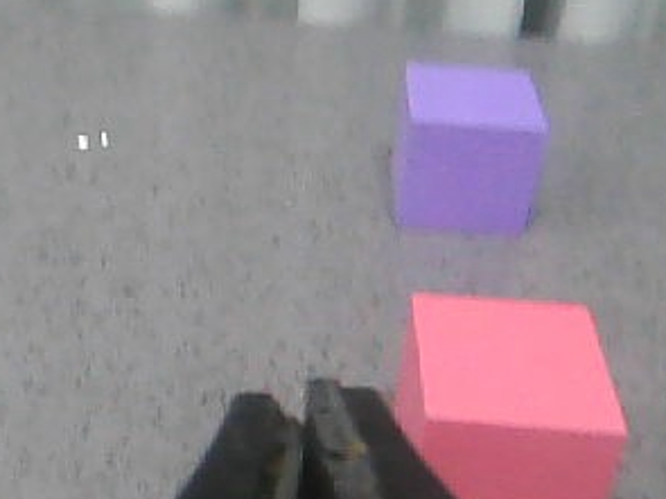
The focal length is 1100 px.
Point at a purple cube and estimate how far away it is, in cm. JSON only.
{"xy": [470, 147], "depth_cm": 48.9}
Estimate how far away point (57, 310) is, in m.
0.444
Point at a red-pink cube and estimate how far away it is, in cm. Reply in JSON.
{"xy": [506, 407], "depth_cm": 32.5}
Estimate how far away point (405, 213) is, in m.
0.508
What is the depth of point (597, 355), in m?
0.348
